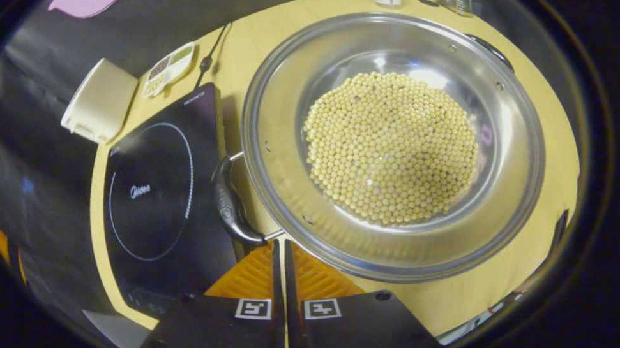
The range from the camera to pixel x=181, y=84 is 31.7 cm.
The camera sees pixel x=333, y=13 at a depth of 28.5 cm.
Pixel x=138, y=254 is at a depth of 16.5 cm.
The z-distance from the camera to pixel x=234, y=34 is 33.1 cm.
Between pixel x=138, y=254 and pixel x=333, y=13, the distance is 56.2 cm.
The camera sees pixel x=326, y=162 at a depth of 20.1 cm.
